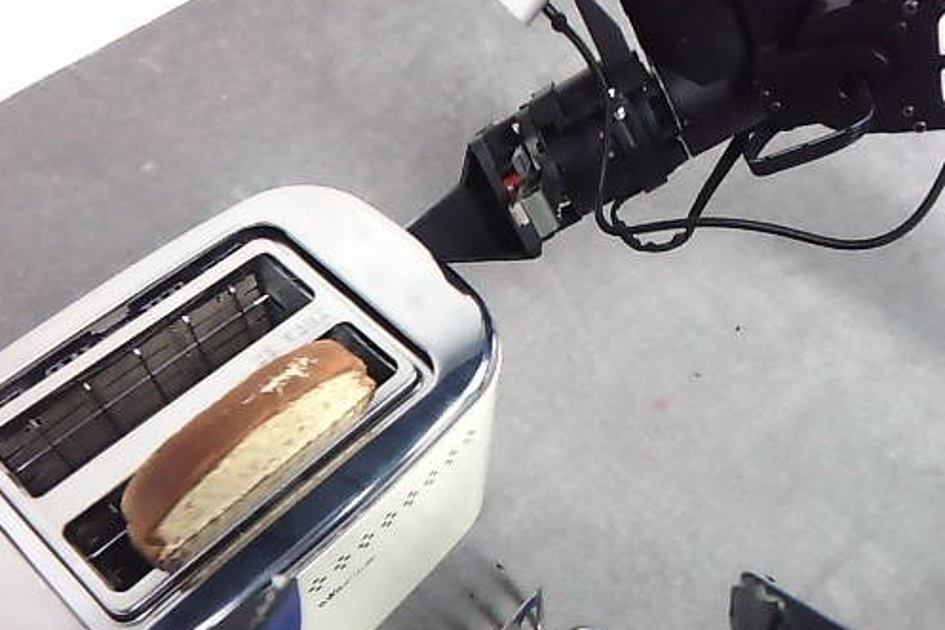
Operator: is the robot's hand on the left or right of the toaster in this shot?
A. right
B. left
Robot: A.
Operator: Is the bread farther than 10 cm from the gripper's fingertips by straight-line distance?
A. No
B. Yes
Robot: B.
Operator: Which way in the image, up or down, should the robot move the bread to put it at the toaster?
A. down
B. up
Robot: A.
